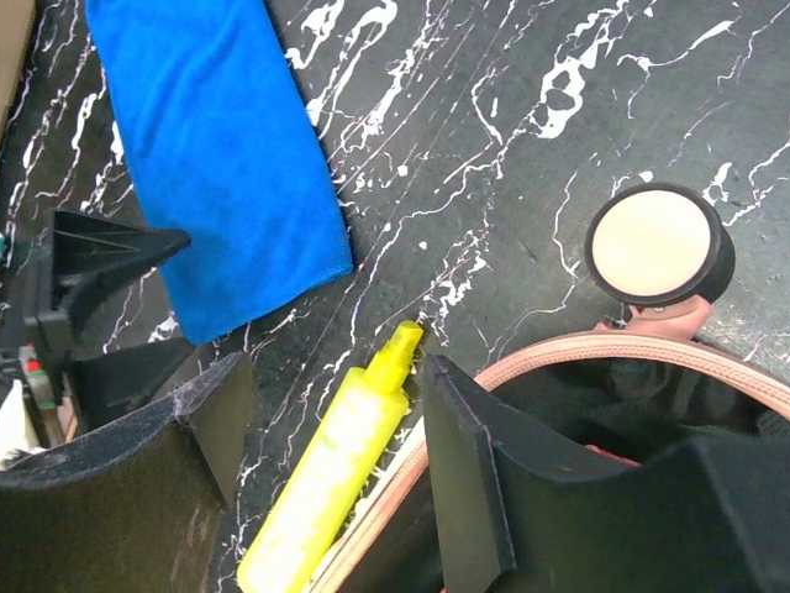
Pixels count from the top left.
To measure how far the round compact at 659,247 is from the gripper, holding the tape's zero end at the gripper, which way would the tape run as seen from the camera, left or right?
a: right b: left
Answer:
a
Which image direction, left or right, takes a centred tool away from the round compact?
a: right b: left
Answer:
b
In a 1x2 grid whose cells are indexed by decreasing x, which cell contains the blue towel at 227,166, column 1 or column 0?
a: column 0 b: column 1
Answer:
b
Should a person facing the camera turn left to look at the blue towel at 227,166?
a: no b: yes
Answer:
a
